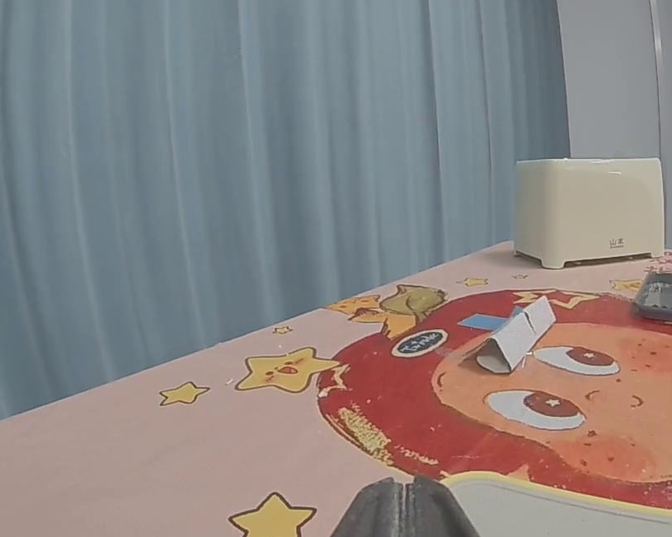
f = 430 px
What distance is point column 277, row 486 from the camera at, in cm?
Approximately 20cm
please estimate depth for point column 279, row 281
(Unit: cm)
Approximately 103cm
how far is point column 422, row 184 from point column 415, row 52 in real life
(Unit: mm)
Approximately 452mm
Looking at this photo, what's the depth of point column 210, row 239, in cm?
Approximately 90cm
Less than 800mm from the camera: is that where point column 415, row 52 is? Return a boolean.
False
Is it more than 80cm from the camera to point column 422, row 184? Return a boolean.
True
